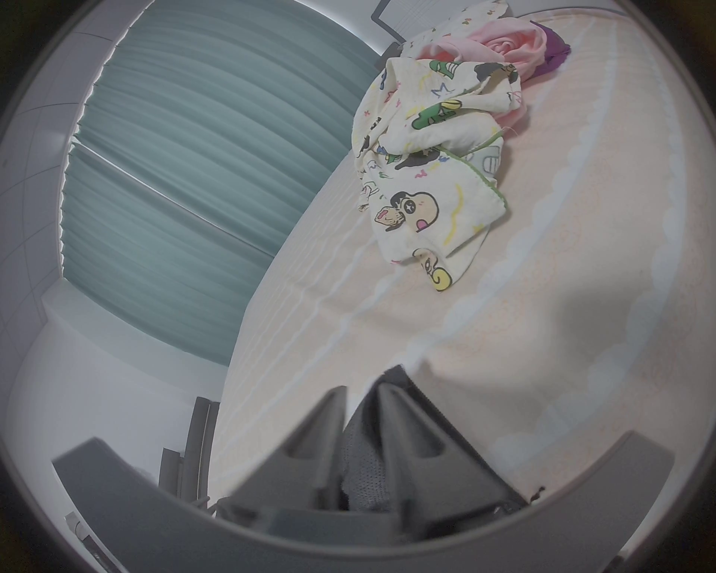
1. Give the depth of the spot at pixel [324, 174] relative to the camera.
About 127.5 cm from the camera.
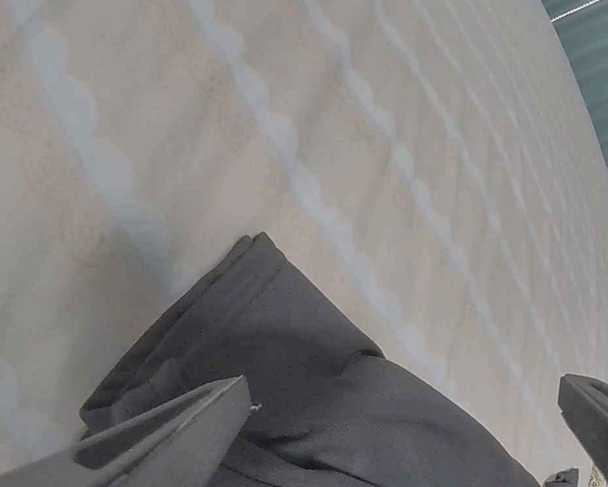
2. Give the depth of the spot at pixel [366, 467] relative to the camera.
About 15.2 cm from the camera.
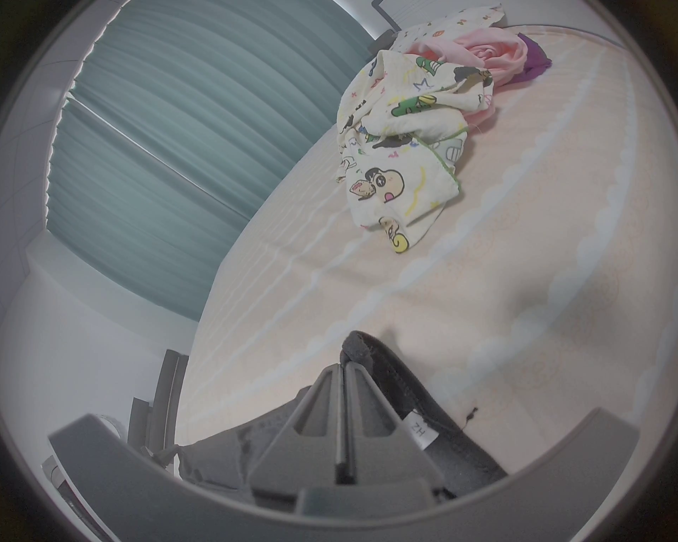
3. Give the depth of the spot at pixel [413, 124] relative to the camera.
About 12.9 cm from the camera.
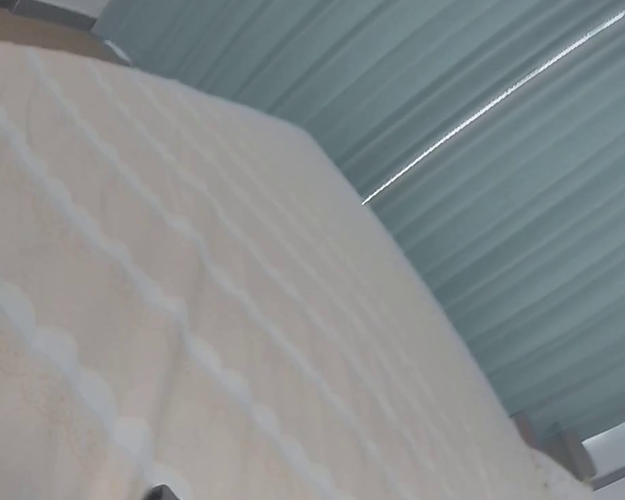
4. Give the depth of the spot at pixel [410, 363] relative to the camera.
About 51.1 cm from the camera.
